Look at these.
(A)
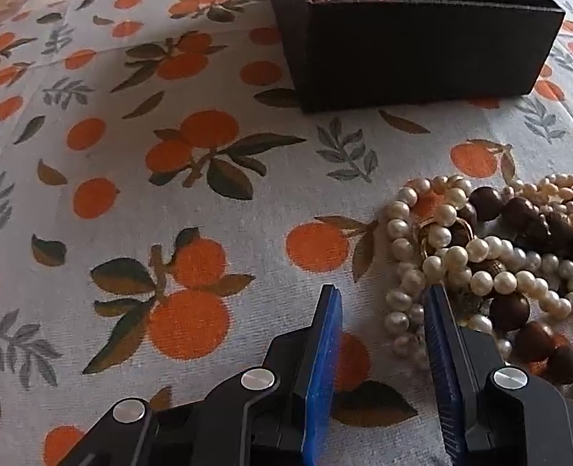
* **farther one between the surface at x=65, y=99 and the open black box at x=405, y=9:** The surface at x=65, y=99
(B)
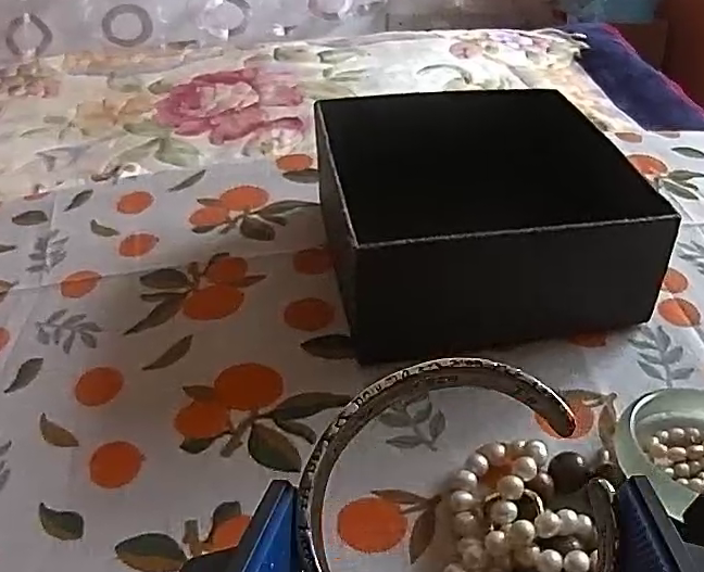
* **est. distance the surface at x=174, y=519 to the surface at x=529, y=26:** 228.3 centimetres
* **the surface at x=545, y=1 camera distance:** 211.0 centimetres
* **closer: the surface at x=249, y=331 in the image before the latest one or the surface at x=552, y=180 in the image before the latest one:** The surface at x=249, y=331 in the image before the latest one
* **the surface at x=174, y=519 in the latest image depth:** 20.5 centimetres
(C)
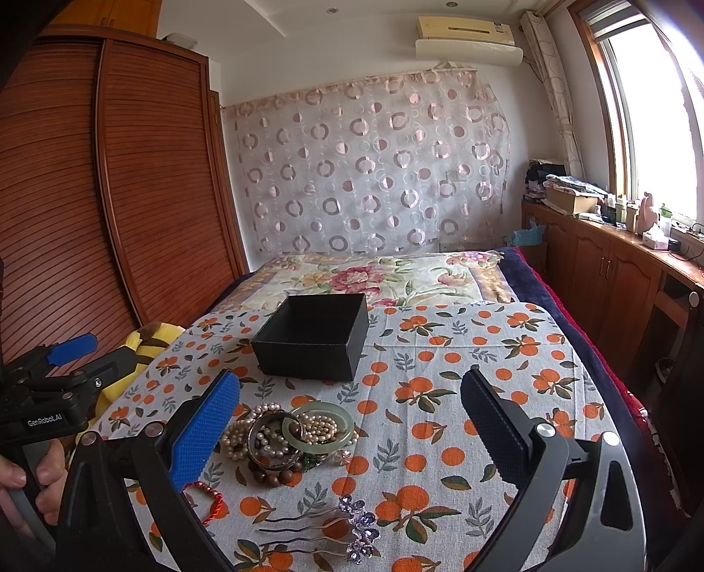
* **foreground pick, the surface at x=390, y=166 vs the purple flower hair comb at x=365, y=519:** The purple flower hair comb at x=365, y=519
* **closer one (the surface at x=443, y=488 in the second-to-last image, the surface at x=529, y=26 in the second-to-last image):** The surface at x=443, y=488 in the second-to-last image
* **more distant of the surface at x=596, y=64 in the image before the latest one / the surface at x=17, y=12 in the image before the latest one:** The surface at x=17, y=12 in the image before the latest one
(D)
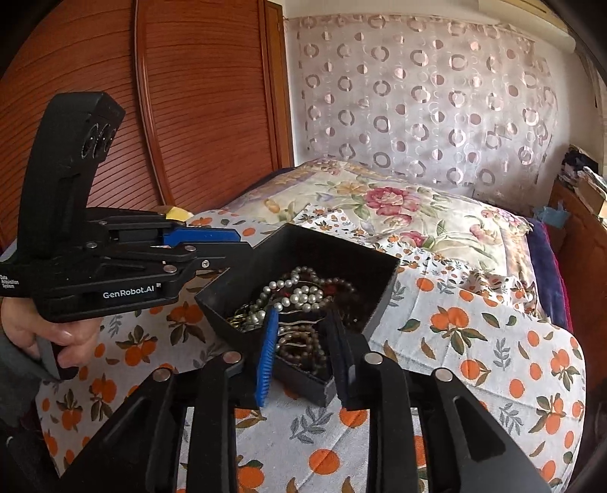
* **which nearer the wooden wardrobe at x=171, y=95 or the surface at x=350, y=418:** The surface at x=350, y=418
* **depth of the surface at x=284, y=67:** 166.3 centimetres
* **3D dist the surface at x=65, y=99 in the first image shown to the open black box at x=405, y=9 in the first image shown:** 17.7 centimetres
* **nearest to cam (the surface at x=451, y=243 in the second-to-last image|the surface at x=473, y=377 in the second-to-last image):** The surface at x=473, y=377 in the second-to-last image
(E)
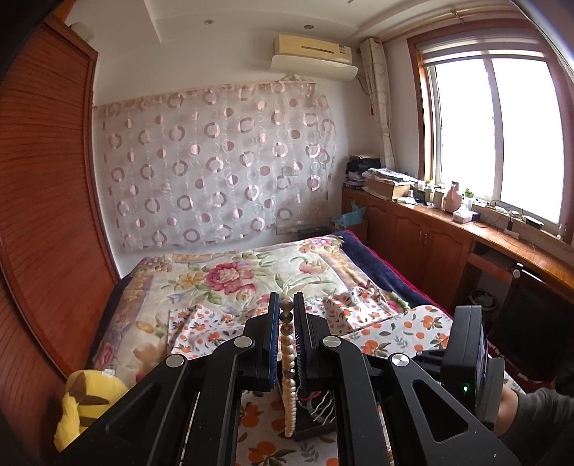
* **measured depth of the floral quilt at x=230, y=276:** 115.3 centimetres
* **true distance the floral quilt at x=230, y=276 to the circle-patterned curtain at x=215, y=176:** 111.6 centimetres
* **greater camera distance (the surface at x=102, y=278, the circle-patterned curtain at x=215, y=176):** The circle-patterned curtain at x=215, y=176
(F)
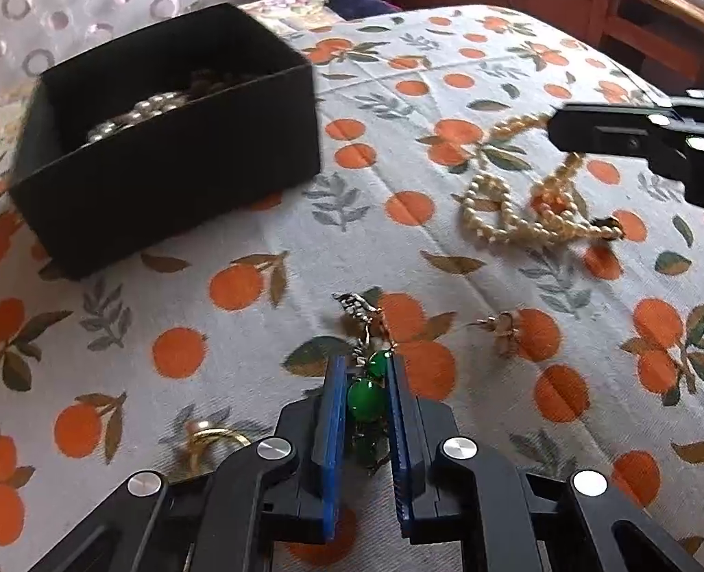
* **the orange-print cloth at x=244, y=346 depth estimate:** 14.0 centimetres
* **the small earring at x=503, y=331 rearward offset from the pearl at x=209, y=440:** 2.0 centimetres
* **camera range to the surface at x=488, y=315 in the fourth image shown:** 18.6 centimetres
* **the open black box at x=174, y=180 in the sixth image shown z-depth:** 14.9 centimetres
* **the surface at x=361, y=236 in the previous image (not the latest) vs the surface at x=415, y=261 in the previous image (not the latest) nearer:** The surface at x=415, y=261 in the previous image (not the latest)
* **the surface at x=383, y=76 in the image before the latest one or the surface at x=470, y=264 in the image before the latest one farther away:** The surface at x=383, y=76 in the image before the latest one
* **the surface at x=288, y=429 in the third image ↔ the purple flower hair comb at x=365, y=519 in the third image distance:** 11.6 centimetres
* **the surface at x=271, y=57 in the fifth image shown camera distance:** 155.2 centimetres
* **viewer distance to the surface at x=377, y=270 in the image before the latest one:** 113.7 centimetres
